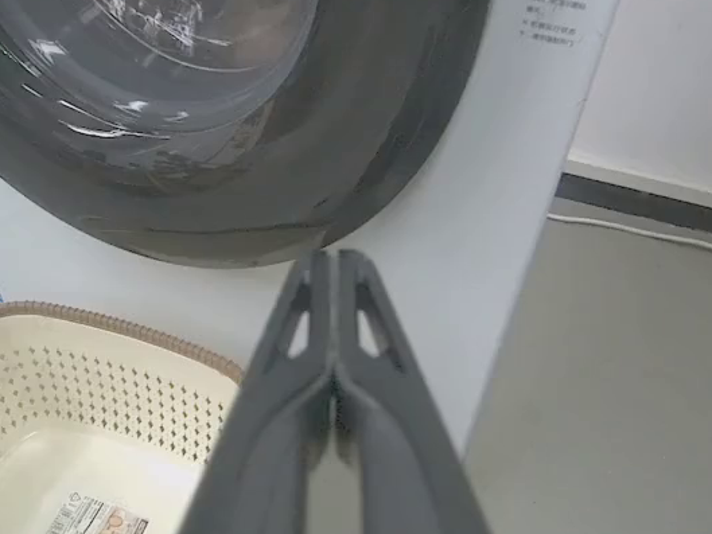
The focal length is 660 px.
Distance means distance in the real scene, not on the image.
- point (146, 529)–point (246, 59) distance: 0.422m
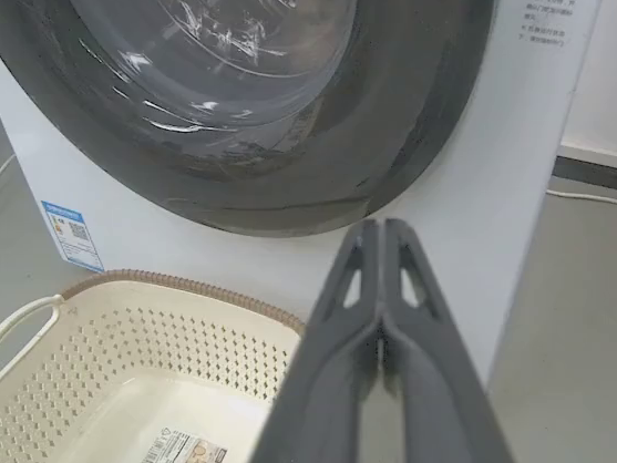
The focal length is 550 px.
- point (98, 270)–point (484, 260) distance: 0.552m
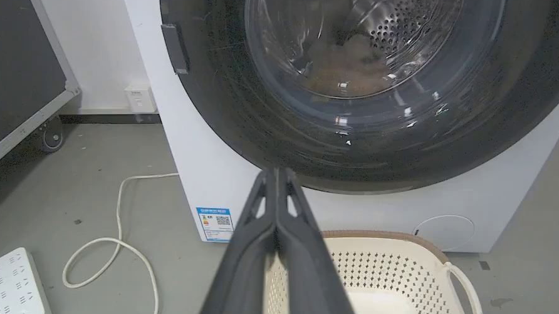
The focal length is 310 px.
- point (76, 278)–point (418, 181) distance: 0.732m
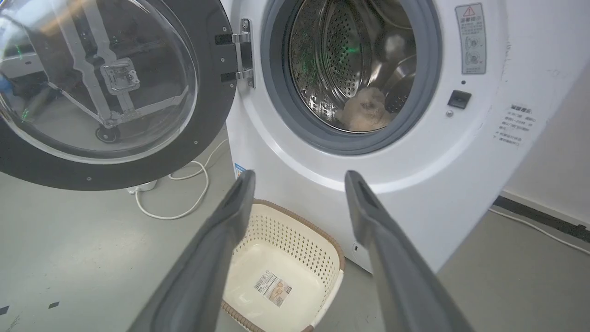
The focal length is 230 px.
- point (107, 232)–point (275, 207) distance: 0.551m
